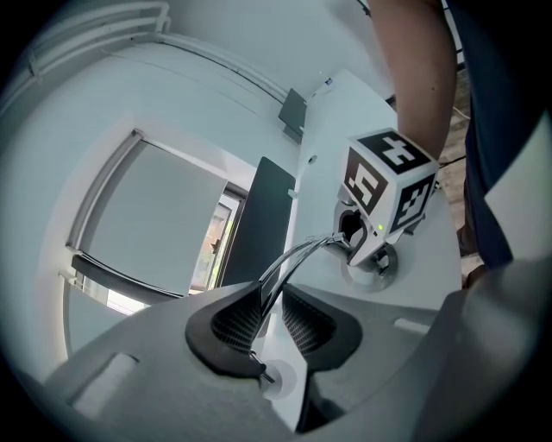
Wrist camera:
Estimate the distance from the camera to pixel x=346, y=111.
Answer:
approximately 57.3 cm
distance from camera to pixel x=286, y=113?
Answer:
approximately 81.1 cm
Could you tell me how far apart pixel x=346, y=111 and pixel x=239, y=145 really are?
Answer:
approximately 65.3 cm
What's the range from the camera to pixel x=239, y=145?
Answer:
approximately 63.9 cm
